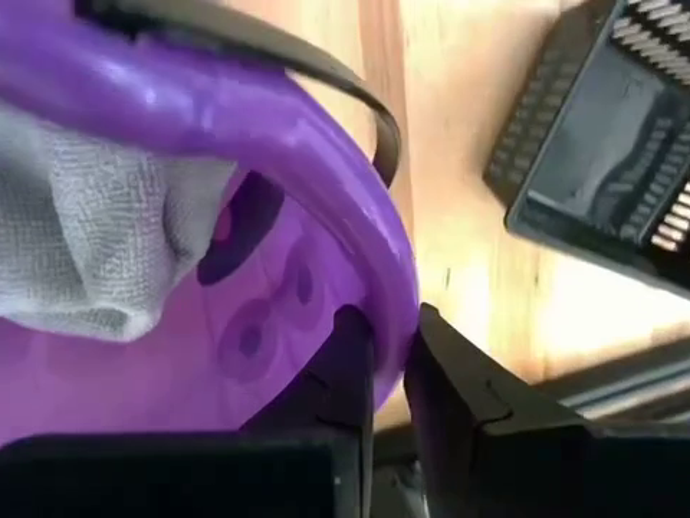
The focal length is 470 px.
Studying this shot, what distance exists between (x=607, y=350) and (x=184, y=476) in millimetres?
350

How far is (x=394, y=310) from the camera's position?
86mm

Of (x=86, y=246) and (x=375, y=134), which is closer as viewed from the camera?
(x=86, y=246)

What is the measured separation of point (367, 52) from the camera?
0.203m

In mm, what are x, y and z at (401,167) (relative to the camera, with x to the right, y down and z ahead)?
(28, -45, 229)

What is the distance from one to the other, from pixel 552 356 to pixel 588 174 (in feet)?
0.407

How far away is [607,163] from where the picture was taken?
0.840 ft

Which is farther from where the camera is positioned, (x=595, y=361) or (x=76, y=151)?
(x=595, y=361)

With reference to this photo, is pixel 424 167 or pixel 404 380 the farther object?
pixel 424 167

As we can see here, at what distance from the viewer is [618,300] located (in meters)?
0.305

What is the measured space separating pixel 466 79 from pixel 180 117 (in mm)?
190

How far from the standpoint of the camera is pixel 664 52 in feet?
0.708

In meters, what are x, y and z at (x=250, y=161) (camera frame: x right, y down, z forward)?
(-0.014, -0.014, 0.068)

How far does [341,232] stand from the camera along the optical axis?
7.7cm

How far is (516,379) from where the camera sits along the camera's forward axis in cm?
7.1

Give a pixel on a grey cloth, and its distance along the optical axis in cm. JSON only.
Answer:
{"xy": [23, 236], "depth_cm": 9.1}

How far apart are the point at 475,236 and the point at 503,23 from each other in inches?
4.16

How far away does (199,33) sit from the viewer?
6.2cm
